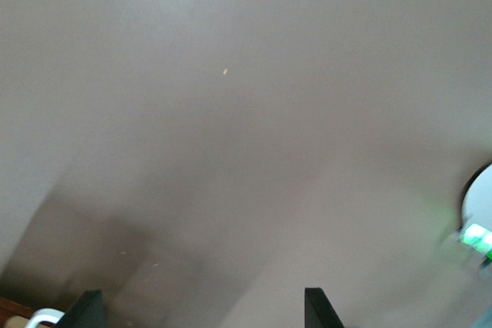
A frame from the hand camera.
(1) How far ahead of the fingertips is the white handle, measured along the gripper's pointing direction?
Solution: 20.7 cm
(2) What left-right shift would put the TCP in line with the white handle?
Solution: left by 19.3 cm
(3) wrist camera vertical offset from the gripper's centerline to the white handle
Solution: down by 12.7 cm
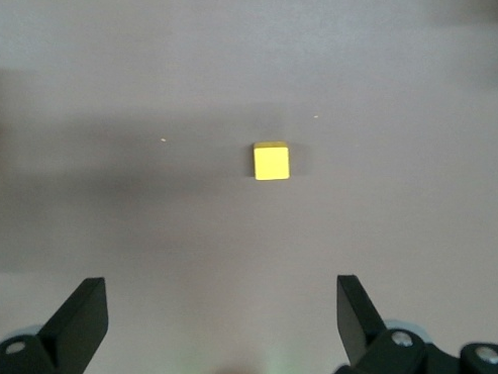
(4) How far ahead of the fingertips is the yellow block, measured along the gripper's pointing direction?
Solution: 42.5 cm
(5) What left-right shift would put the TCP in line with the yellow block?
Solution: right by 5.0 cm
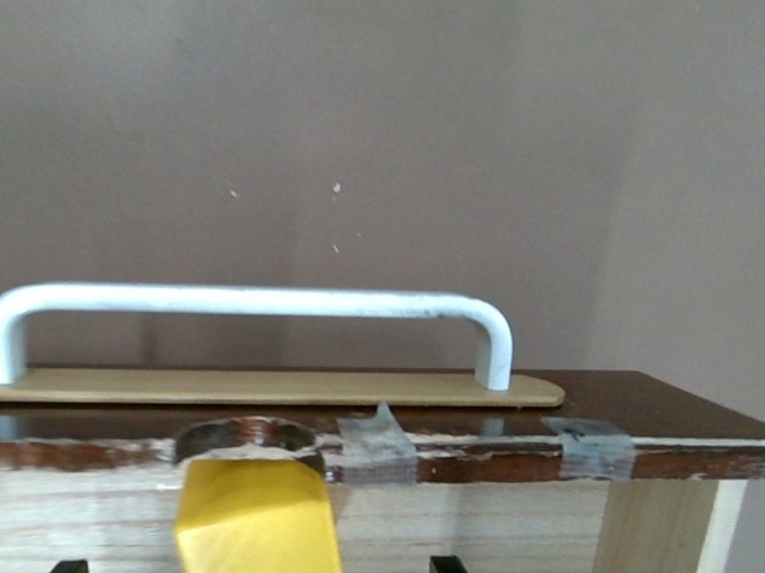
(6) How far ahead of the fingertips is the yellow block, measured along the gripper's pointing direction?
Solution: 0.8 cm
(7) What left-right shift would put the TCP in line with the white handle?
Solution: left by 7.6 cm
